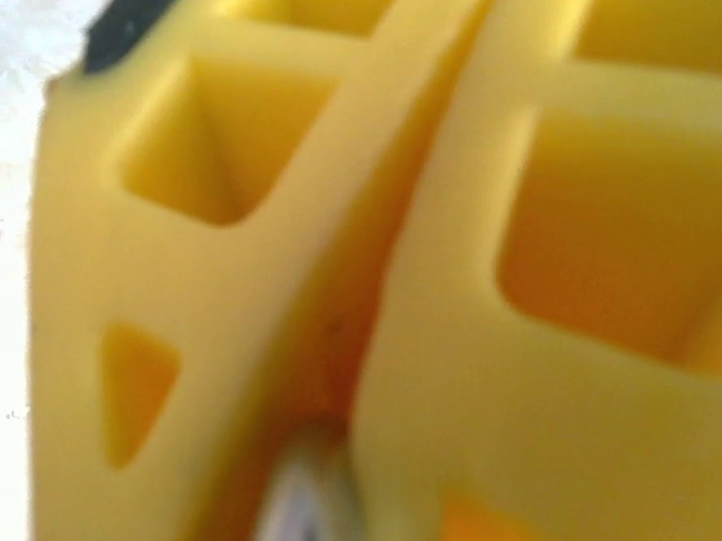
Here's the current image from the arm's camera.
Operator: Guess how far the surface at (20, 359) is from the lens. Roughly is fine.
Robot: 25cm
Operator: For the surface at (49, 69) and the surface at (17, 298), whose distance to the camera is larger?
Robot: The surface at (49, 69)
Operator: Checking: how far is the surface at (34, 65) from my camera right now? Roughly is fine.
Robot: 31cm
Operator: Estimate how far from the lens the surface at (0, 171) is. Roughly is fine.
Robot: 28cm
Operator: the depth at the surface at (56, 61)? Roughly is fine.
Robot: 33cm
